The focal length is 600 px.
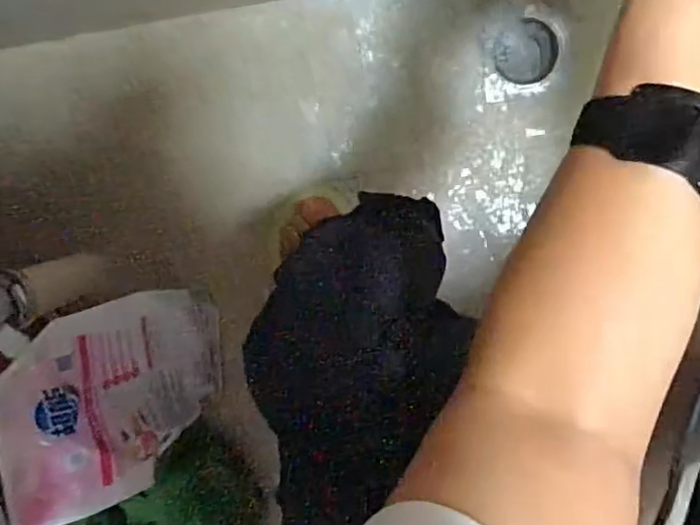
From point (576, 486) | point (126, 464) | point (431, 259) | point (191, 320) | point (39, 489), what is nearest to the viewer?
point (576, 486)

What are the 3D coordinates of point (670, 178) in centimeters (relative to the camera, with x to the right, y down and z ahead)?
(13.8, -3.6, 25.4)

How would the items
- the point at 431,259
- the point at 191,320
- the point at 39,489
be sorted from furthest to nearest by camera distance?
the point at 191,320
the point at 39,489
the point at 431,259

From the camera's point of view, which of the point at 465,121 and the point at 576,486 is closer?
the point at 576,486

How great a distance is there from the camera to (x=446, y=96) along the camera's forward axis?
26.34 inches

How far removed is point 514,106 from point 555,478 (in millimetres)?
508

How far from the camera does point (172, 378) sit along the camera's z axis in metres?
0.68

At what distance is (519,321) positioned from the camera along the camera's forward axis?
10.06 inches

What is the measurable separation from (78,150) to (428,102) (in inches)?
14.80

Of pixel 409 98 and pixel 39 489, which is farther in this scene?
pixel 409 98

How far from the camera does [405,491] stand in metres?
0.24

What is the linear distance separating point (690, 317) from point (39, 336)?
51.5 cm

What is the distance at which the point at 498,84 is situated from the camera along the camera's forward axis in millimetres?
662

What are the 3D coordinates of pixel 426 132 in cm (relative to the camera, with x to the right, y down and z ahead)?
(8.8, -14.9, 67.9)

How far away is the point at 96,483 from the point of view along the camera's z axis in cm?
59.7

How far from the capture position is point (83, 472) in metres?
0.59

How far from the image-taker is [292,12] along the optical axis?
655 mm

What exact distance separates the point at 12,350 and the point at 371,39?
1.543 ft

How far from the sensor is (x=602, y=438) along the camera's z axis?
24.9 centimetres

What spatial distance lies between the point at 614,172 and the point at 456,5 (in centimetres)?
44.6

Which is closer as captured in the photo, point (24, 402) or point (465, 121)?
point (24, 402)

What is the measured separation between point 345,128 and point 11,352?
1.312 feet

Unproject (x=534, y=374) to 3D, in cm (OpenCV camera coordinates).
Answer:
(7.6, 4.6, 24.8)
